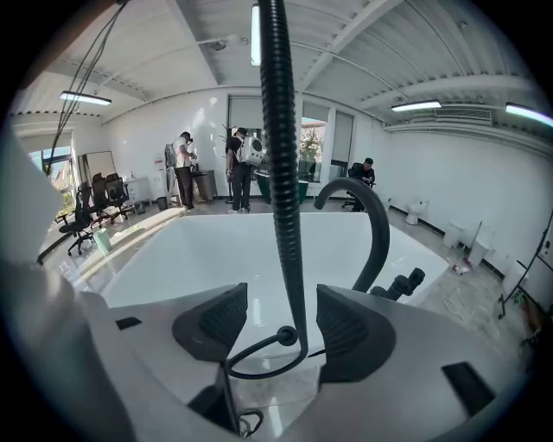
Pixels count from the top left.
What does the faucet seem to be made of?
Dark metal
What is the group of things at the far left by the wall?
They are black office chairs.
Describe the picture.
A fisheye view from a gripper shows a white tub or basin with a dark curved faucet, in a bright white room with a few people and some office chairs in the background.
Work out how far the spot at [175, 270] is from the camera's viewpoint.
From the viewpoint of this photo, the spot at [175, 270] is 0.61m away.
